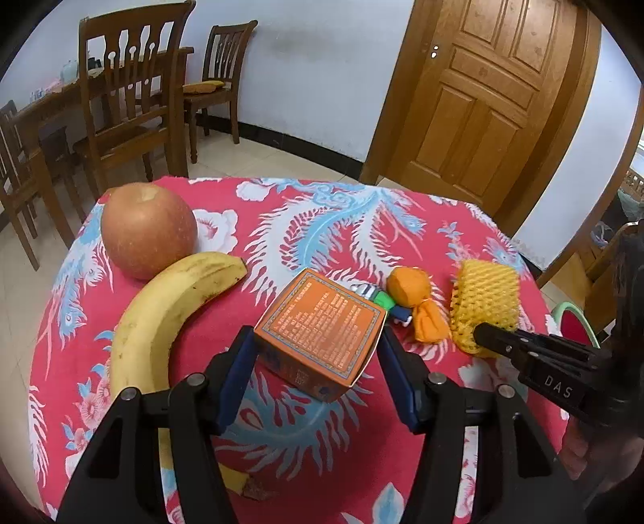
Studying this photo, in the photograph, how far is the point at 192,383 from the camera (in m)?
0.069

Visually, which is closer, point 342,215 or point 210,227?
point 210,227

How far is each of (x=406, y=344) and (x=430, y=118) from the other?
1.472 meters

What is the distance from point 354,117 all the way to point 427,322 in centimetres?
137.6

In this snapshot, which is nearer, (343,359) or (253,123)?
(343,359)

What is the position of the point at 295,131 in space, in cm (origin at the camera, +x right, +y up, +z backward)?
(-15.9, 88.0, -142.7)

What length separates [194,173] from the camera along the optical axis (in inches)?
49.09

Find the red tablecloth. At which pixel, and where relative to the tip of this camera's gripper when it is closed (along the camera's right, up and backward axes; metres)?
(330, 226), offset (0.010, 0.075, -0.109)

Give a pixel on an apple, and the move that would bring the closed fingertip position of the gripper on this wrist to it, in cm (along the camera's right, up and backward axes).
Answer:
(147, 230), offset (-10.8, 5.8, 0.4)

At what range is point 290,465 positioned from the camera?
104 mm

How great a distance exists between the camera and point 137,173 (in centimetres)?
117.4

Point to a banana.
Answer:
(161, 323)

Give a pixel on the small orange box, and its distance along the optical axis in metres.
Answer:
[320,335], 0.103 metres

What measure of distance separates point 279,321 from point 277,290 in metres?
0.077

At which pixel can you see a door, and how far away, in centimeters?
(491, 93), 85.5 centimeters

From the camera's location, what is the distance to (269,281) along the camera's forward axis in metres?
0.183

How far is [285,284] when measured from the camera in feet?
0.602

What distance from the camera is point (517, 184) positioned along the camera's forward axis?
1063 mm

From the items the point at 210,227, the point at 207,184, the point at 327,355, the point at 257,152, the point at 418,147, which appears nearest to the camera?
the point at 327,355

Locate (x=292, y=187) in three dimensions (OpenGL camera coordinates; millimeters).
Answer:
(-31, 91, -271)

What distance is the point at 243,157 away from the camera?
1.432 meters

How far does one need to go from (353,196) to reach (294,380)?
225 millimetres
